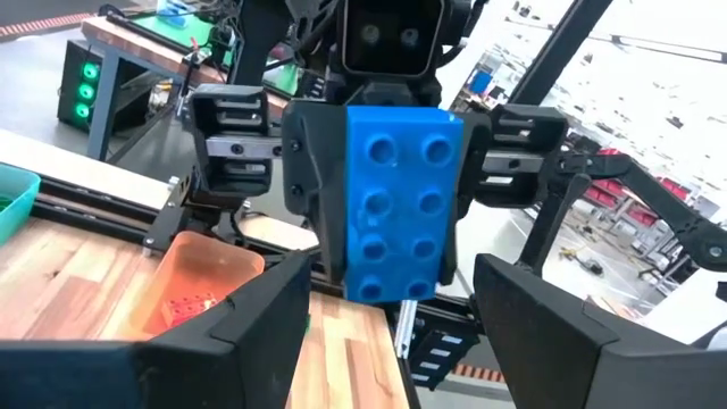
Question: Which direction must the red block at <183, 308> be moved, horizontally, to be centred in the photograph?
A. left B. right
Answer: B

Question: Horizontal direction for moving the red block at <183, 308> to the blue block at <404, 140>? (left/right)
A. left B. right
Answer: B

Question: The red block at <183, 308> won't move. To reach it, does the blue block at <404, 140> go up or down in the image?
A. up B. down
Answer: B

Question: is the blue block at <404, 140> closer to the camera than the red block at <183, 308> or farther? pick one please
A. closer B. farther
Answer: A

